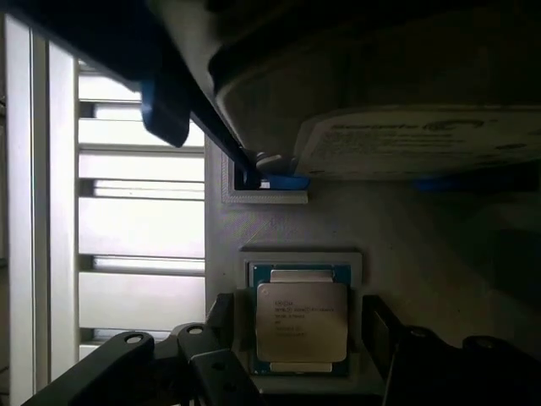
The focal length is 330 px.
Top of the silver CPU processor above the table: 1.8 cm
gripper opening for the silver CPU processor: 4.1 cm
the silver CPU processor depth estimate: 15.0 cm
